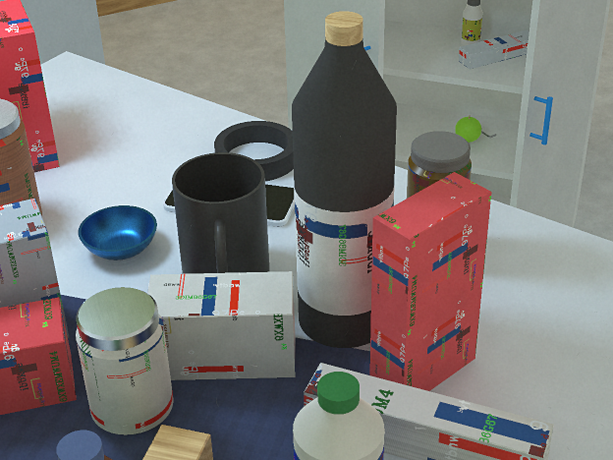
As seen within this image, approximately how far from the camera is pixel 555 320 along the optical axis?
40.07 inches

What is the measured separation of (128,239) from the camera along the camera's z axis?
113.1cm

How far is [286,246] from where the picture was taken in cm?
112.2

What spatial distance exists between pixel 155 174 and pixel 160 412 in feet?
1.31

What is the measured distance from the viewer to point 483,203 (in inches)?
34.10

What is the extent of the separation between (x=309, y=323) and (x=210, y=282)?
10.5cm

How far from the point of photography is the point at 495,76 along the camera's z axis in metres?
2.40

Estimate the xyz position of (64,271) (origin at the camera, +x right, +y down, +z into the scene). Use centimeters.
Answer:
(-24.8, 4.3, 109.5)

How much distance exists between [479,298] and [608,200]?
2000mm

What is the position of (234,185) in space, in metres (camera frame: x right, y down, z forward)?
(-0.073, -0.045, 1.077)

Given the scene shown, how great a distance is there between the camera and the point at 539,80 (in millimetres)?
2005

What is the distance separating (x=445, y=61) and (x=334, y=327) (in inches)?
62.28

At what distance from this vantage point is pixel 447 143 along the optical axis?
1034 mm

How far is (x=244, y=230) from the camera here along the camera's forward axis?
3.328 ft

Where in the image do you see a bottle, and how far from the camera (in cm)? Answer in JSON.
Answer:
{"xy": [338, 426], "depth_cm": 75.5}

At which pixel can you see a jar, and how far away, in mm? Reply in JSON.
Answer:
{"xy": [124, 360], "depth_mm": 854}
